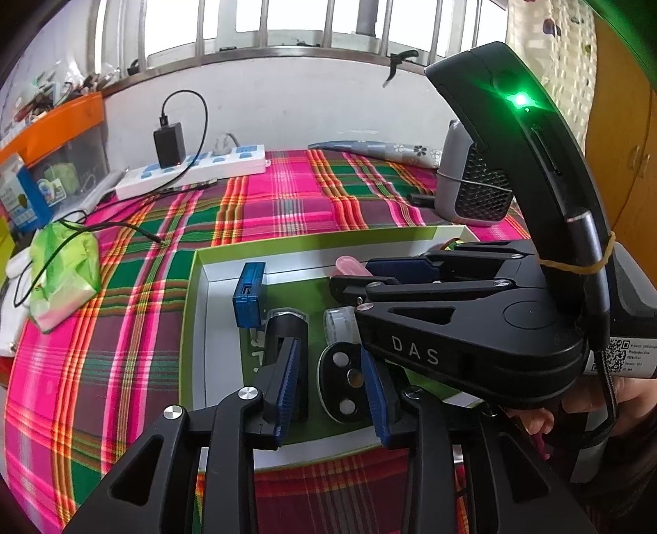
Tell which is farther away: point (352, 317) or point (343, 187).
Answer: point (343, 187)
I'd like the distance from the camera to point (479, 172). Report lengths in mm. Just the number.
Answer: 228
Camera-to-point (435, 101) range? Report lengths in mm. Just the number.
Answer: 502
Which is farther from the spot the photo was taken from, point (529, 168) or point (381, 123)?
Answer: point (381, 123)
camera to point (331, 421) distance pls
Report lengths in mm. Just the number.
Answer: 126
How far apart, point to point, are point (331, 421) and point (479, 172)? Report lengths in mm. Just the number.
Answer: 279
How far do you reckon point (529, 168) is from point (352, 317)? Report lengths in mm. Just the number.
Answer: 119
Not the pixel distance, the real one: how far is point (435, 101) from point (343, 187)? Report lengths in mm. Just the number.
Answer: 470
